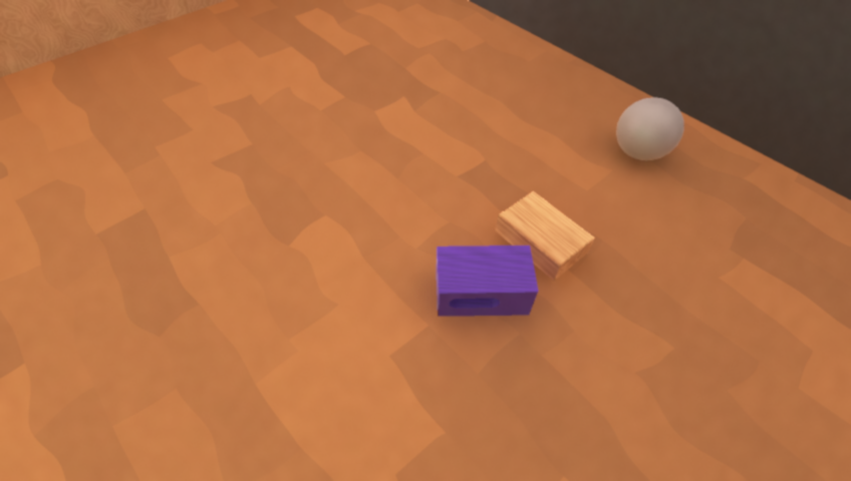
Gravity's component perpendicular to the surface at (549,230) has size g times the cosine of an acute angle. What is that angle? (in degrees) 0 degrees
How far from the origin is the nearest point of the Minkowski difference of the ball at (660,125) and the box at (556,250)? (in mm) 97 millimeters
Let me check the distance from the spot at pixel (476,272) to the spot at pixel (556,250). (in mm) 65 millimeters
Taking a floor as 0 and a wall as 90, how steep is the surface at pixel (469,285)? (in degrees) 0 degrees
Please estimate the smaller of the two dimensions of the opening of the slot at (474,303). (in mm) 13 millimeters
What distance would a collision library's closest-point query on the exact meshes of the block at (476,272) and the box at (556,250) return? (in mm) 11 millimeters
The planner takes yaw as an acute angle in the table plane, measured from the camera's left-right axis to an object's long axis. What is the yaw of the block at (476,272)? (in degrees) 1 degree
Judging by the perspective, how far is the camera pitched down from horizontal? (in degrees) 53 degrees
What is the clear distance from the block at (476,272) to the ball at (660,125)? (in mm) 147 millimeters
